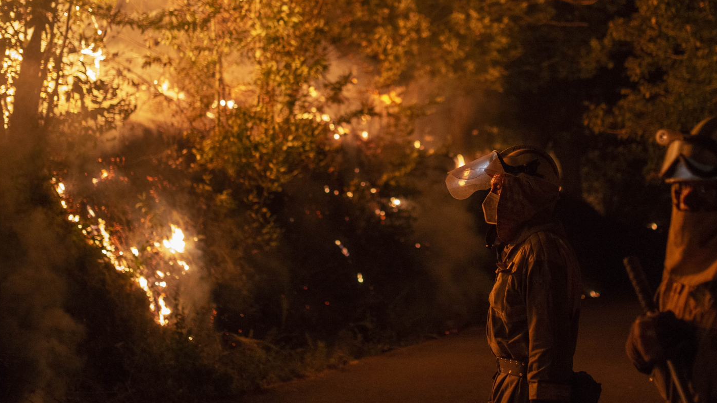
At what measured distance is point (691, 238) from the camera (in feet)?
7.93

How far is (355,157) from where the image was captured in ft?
45.5

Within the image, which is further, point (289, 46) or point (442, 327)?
point (442, 327)

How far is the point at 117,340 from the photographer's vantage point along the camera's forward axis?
779 cm

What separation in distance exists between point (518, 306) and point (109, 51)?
8.82 m

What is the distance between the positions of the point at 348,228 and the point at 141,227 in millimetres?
4173

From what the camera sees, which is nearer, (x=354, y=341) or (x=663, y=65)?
(x=354, y=341)

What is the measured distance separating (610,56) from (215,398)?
64.0 ft

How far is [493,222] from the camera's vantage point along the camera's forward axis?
3742 mm

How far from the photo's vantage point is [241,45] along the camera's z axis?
9.88m

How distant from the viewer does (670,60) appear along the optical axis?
13.7m

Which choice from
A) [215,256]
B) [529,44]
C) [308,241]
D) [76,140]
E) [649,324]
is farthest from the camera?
[529,44]

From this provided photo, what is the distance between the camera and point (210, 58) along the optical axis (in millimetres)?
9809

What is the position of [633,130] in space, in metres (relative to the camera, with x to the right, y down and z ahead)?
(4.99, -1.29, 14.24)

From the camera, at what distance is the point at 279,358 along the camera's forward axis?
9001 millimetres

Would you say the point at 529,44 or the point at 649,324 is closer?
the point at 649,324

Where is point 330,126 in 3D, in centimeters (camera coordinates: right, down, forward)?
(-48, -129, 1364)

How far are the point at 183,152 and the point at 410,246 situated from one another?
5.17 metres

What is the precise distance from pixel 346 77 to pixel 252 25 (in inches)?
62.0

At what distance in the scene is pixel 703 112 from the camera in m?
11.8

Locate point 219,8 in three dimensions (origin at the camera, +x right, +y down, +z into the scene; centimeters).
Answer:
(-161, -223, 917)

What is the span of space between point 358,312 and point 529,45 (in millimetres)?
11954

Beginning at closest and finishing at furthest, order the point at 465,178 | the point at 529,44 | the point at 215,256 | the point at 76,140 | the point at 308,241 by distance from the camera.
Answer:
the point at 465,178
the point at 76,140
the point at 215,256
the point at 308,241
the point at 529,44
